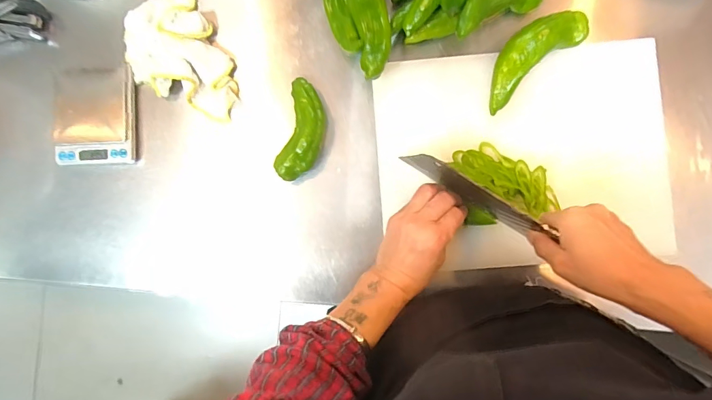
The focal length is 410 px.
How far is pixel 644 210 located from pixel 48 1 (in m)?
0.817

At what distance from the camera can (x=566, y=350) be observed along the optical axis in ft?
0.860

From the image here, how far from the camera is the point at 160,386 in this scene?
4.735ft

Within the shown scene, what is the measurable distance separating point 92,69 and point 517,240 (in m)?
0.597

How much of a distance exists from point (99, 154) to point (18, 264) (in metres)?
0.232

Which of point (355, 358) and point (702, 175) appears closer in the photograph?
point (355, 358)

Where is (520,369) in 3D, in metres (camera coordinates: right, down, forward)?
(0.093, 0.096, 0.232)

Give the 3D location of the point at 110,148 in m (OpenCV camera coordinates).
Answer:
(-0.315, -0.066, 0.529)

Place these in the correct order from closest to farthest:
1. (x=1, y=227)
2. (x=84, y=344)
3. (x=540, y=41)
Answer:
(x=540, y=41), (x=1, y=227), (x=84, y=344)

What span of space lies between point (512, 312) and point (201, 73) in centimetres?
45.2

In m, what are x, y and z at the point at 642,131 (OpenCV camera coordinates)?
(0.349, -0.083, 0.503)

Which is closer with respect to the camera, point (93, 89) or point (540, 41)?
point (540, 41)

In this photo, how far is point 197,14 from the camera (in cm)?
52.4

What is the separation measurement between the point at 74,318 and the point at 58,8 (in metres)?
1.147

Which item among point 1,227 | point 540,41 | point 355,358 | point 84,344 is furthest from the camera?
point 84,344

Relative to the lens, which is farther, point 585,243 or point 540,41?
point 540,41

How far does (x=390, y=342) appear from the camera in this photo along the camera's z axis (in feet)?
1.339

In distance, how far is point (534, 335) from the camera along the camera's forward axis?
34.6 centimetres

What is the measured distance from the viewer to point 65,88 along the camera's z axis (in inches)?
21.63

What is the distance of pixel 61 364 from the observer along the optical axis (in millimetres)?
1340

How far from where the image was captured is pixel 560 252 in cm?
39.0

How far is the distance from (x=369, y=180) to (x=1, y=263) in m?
0.551

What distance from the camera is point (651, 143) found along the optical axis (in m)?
0.502
